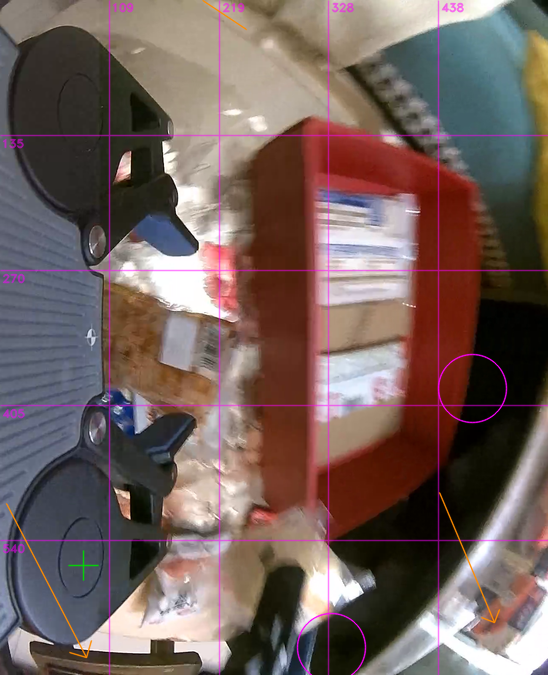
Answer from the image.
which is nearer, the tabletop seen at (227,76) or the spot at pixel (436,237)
The tabletop seen at (227,76).
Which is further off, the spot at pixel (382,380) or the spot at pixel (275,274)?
The spot at pixel (382,380).
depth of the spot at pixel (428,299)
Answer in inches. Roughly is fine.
11 inches.
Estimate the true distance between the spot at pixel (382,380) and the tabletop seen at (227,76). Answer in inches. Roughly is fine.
11 inches.
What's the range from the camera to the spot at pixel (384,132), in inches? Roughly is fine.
9 inches.
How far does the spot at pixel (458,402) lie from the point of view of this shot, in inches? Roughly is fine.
10 inches.
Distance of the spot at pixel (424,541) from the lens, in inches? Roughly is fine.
9 inches.
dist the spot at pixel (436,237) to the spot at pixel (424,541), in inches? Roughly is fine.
12 inches.
